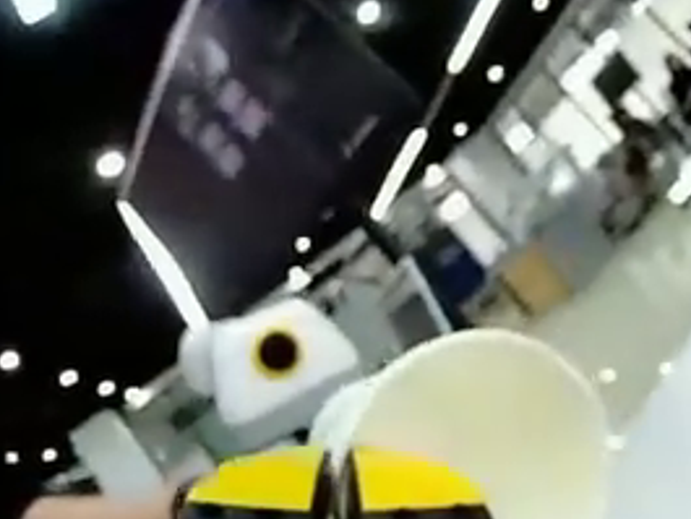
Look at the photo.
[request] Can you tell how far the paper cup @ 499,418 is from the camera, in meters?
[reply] 0.141
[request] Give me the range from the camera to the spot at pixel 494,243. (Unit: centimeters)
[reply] 585.8
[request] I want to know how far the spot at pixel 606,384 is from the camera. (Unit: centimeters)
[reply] 312.4
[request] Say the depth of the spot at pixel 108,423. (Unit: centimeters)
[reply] 577.4
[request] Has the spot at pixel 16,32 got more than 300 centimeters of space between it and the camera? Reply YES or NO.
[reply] NO
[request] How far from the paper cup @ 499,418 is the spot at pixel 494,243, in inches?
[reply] 233.5
